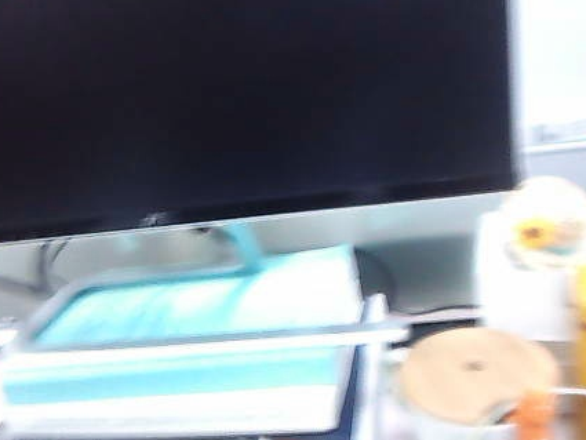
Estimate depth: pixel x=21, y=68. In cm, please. That's 45.6 cm.
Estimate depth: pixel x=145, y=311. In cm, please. That's 53.2 cm.
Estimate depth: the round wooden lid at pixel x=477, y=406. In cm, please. That's 38.1 cm.
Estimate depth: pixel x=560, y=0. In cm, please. That's 62.8 cm.
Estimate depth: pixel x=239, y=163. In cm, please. That's 45.5 cm.
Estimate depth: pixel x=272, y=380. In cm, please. That's 44.2 cm.
